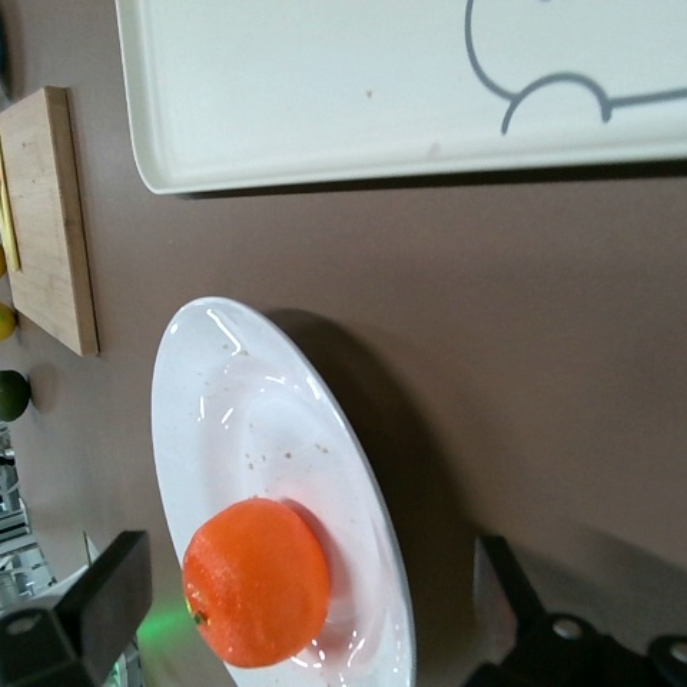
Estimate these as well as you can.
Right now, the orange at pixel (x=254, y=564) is 8.9 centimeters from the gripper tips.
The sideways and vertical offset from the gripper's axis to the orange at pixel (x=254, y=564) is 3.2 centimeters to the left and 4.3 centimeters down.
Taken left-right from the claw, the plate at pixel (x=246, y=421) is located 4.6 centimeters to the left.
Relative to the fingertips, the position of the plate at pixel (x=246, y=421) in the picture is higher.
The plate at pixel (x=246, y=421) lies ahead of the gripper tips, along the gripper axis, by 13.9 centimeters.
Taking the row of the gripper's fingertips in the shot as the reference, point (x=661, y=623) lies below it.
